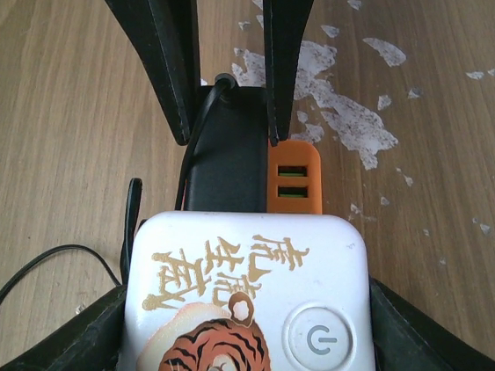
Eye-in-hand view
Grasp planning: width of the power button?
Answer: 1.3 cm.
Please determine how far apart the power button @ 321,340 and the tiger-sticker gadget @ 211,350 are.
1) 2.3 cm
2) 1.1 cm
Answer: 1
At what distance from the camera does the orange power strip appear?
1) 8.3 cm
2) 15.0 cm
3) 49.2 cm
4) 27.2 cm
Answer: 2
